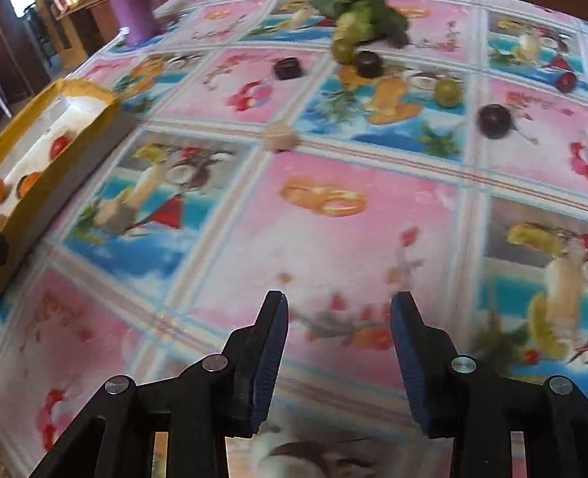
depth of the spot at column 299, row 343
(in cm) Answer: 16.0 centimeters
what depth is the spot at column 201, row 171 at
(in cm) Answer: 23.5 centimeters
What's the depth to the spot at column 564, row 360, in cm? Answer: 12.1 centimeters
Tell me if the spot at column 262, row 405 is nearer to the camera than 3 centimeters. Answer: No
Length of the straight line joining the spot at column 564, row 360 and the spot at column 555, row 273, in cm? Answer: 5.2 centimeters
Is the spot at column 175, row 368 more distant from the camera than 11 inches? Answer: No
